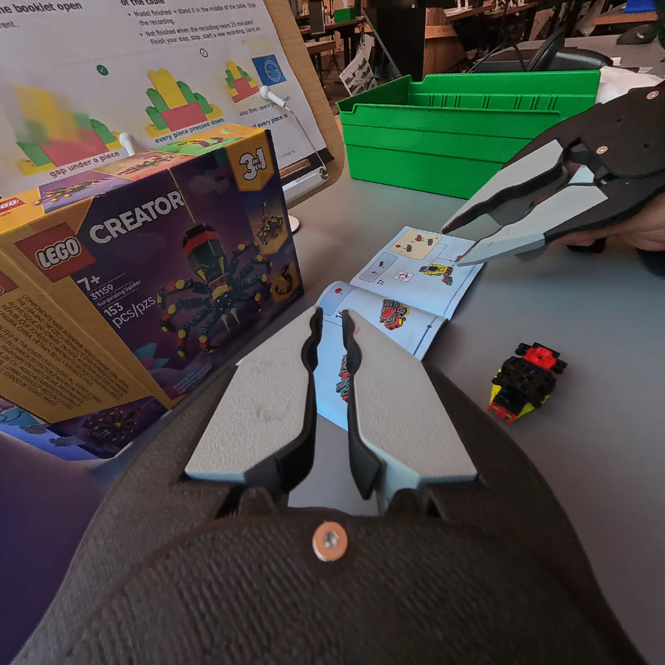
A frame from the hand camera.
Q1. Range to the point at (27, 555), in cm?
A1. 16.2 cm

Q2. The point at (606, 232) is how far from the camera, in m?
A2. 0.232 m

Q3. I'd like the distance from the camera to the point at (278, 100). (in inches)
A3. 11.4 in

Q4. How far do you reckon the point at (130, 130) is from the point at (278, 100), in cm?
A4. 14.0 cm

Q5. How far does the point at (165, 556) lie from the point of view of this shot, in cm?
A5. 4.7 cm

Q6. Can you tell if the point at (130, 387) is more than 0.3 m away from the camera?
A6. no

